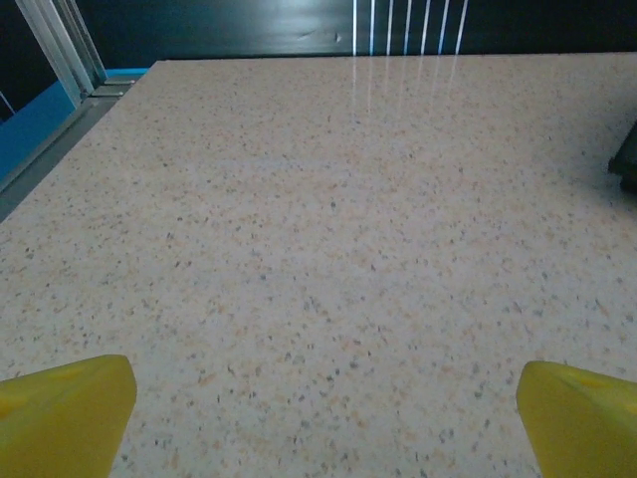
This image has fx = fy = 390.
(1) The spot at pixel column 96, row 256 vs the spot at pixel column 198, row 404: is the first one farther from the camera?
[A] Yes [B] No
Solution: A
(2) Judging from the image, how far is the spot at pixel column 257, row 441 from the spot at pixel column 551, row 239?
[A] 0.316 m [B] 0.527 m [C] 0.114 m [D] 0.190 m
Solution: D
(3) What's the z-distance of the spot at pixel column 153, row 30 from the camera?
[A] 0.141 m [B] 0.247 m [C] 0.432 m [D] 0.754 m
Solution: C
(4) Please tell me the depth of the spot at pixel column 128, row 229 as seen from the camera.
[A] 0.246 m [B] 0.127 m [C] 0.476 m [D] 0.065 m
Solution: A
